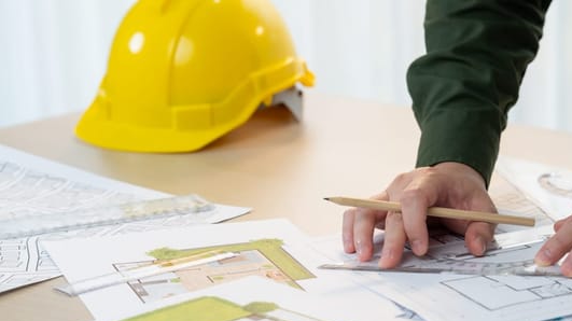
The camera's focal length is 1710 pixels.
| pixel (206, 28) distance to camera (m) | 1.86 |
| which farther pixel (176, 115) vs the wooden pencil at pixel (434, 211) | pixel (176, 115) |
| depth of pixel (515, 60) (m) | 1.70 |
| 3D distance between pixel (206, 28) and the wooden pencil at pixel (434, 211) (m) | 0.51 |
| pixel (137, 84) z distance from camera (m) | 1.87 |
